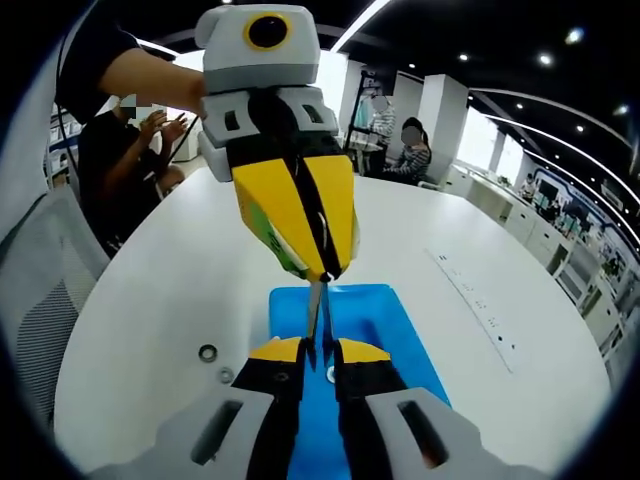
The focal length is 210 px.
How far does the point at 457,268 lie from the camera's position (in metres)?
0.346

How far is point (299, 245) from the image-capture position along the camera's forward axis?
0.066 meters

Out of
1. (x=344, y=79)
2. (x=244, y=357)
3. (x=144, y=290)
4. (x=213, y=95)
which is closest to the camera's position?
(x=213, y=95)

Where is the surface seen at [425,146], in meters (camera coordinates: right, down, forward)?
(1.015, -0.950, 1.717)

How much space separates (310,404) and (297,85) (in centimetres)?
24.7

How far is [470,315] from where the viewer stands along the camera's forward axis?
24.8 centimetres

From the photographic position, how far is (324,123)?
101 millimetres

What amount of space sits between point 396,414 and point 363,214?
1.465ft

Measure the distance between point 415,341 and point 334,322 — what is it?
9.0 cm

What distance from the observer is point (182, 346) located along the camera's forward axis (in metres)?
0.158

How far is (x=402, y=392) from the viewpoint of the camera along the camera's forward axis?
0.183ft

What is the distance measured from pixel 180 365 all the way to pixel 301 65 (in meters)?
0.263

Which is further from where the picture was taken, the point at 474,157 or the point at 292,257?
the point at 474,157

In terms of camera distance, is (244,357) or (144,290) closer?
(244,357)

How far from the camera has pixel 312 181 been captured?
0.080 meters

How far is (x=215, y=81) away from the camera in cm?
9.0

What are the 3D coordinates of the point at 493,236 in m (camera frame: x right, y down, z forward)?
(0.589, -0.026, 0.544)

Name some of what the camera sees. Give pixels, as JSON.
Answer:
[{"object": "tweezers", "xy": [315, 312]}]
